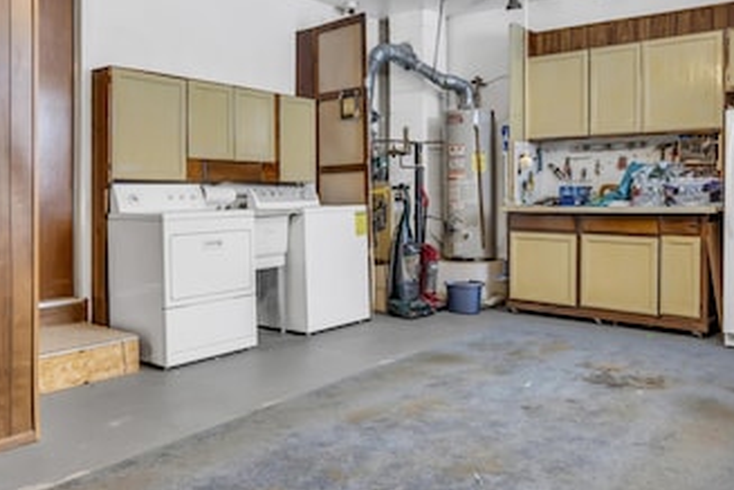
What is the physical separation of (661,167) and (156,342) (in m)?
4.05

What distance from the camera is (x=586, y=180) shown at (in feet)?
19.0

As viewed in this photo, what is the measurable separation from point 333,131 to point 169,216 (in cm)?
212

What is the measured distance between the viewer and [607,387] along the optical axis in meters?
3.53

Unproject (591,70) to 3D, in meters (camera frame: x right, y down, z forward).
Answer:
(1.85, -1.45, 5.37)

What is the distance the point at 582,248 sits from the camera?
5225mm

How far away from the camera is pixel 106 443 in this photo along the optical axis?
2813 mm

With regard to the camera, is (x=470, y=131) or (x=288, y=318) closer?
(x=288, y=318)

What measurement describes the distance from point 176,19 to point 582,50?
3.35 meters

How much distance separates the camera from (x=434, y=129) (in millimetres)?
6412

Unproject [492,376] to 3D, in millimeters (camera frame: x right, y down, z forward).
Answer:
(692, 708, 3739)

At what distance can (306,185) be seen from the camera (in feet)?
18.9

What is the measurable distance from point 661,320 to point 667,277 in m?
0.32

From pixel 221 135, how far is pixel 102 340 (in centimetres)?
179

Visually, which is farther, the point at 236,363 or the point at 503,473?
the point at 236,363

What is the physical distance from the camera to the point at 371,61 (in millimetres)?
6043

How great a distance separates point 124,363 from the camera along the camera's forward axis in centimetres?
392

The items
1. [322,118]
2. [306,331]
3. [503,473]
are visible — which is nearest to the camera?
[503,473]

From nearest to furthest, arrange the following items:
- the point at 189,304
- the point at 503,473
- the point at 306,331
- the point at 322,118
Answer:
the point at 503,473 < the point at 189,304 < the point at 306,331 < the point at 322,118

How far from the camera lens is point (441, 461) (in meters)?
2.60

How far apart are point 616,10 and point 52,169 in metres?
4.64

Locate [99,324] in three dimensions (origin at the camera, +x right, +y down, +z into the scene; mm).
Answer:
(-1759, 508, 4400)
